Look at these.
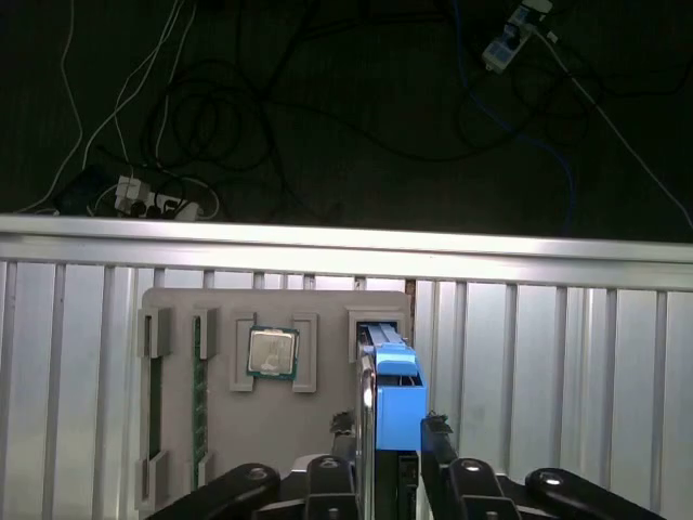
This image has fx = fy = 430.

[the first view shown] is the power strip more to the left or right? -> right
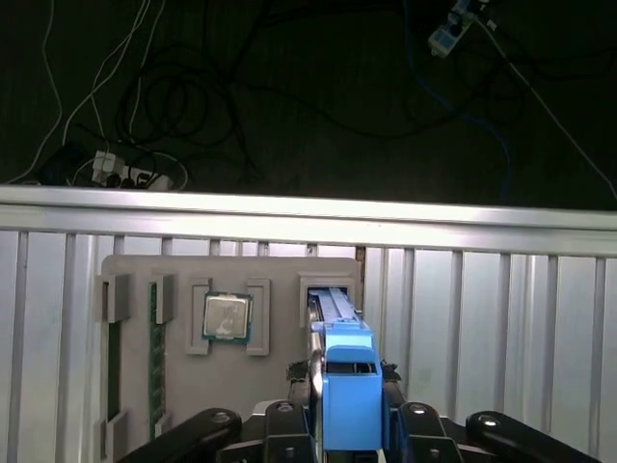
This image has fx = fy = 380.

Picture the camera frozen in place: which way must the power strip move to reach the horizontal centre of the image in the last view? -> right
